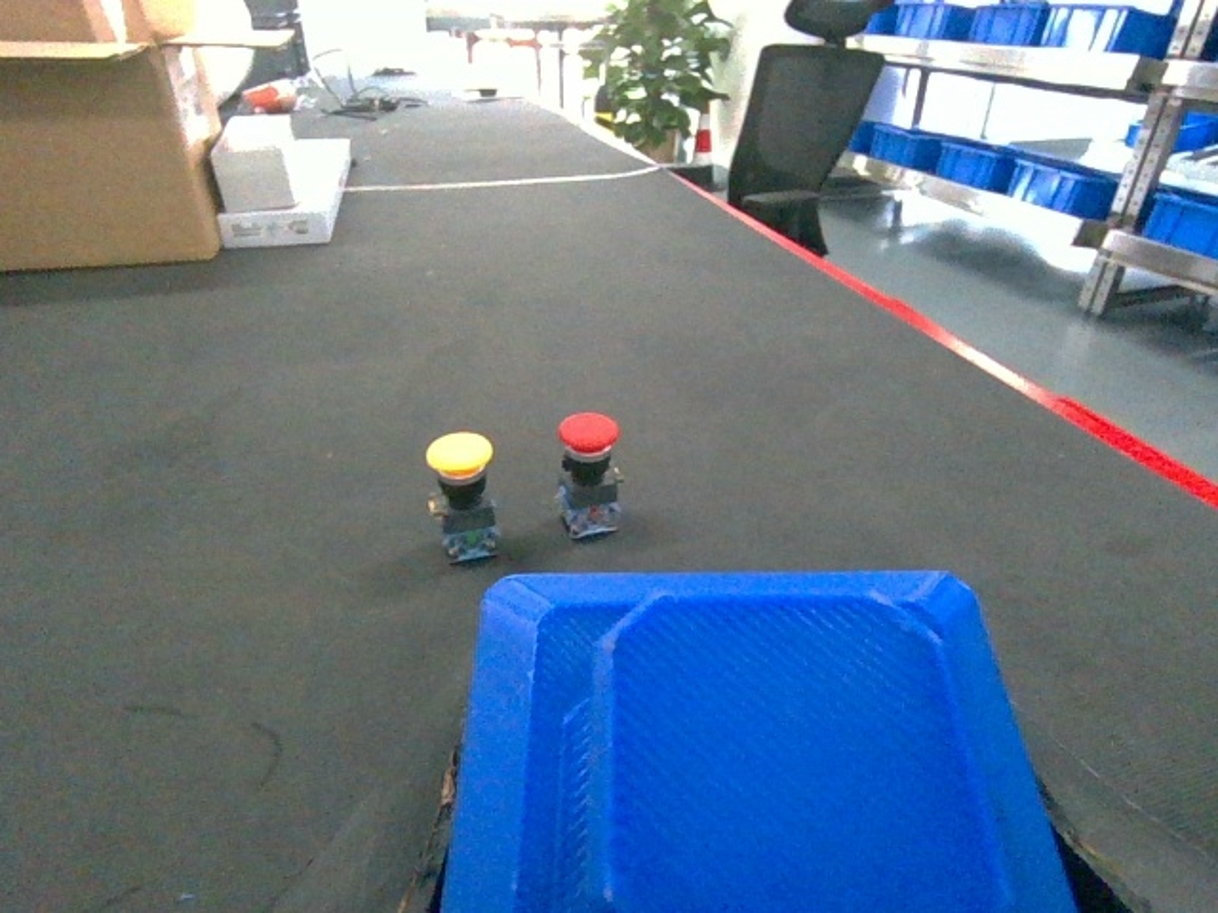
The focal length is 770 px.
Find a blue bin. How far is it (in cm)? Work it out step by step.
Pixel: (781, 742)
Edge pixels: (465, 742), (1021, 742)
Size in the image = 1021 - 465 = 556 px
Physical size ≈ 4.8 cm
Depth = focal length * physical size / size in the image = 770 * 4.8 / 556 = 6.6 cm
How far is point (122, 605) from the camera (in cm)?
45.4
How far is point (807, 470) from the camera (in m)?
0.59
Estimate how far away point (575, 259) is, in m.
1.02
